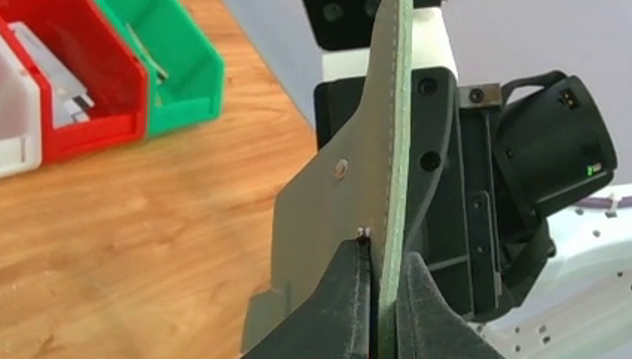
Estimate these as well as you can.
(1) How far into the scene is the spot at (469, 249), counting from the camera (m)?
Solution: 0.25 metres
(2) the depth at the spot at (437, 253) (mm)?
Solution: 246 millimetres
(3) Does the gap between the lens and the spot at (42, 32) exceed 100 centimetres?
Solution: nope
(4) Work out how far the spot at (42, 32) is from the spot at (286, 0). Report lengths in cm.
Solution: 44 centimetres
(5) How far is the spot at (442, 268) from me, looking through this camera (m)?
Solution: 0.25 metres
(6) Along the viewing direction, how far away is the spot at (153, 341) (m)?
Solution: 0.56 metres
